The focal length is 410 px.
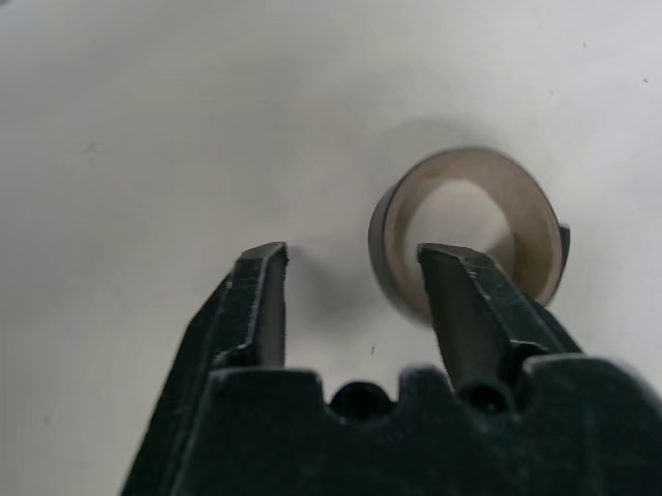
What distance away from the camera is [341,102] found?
0.118 metres

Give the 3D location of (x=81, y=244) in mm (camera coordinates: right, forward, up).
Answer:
(-64, 106, 0)

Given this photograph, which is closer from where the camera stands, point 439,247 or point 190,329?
point 190,329

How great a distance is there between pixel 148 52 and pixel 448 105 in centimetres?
8.7

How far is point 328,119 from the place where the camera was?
0.117 metres

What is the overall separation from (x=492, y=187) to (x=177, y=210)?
0.090 metres

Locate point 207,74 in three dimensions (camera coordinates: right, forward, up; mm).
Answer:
(-33, 114, 47)

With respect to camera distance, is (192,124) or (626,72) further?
(626,72)

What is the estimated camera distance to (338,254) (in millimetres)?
114

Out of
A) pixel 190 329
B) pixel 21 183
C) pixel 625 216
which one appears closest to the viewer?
pixel 190 329

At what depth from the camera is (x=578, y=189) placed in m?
0.126

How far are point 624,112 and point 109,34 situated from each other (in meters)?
0.159

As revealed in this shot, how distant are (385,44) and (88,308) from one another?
4.37 inches

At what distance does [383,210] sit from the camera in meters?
0.114

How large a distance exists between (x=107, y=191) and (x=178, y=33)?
48mm

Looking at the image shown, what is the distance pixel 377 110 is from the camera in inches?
4.72

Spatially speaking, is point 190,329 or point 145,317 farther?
point 145,317

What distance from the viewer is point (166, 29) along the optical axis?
11.3 cm

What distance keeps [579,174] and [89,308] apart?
147mm

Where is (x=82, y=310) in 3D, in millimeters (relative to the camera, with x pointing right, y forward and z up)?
(-63, 104, -17)

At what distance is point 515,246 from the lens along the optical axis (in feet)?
0.400

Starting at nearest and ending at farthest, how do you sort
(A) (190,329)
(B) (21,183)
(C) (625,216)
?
(A) (190,329), (B) (21,183), (C) (625,216)

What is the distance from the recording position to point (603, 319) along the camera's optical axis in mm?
121
